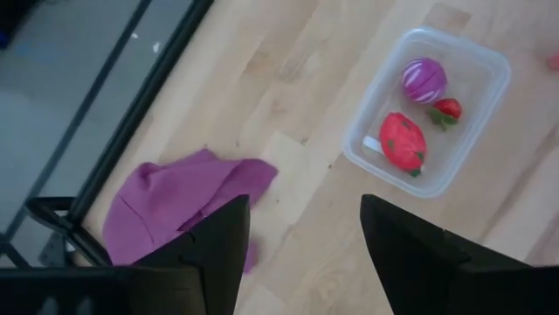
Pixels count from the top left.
Which vertical line of a 3x3 composition grid lies closer to the small strawberry at pixel (445, 109): left or right?
right

Measuring x from the photo's centre, increasing to the left, is the red fruit at pixel (403, 143)'s horizontal error negative or positive?
negative

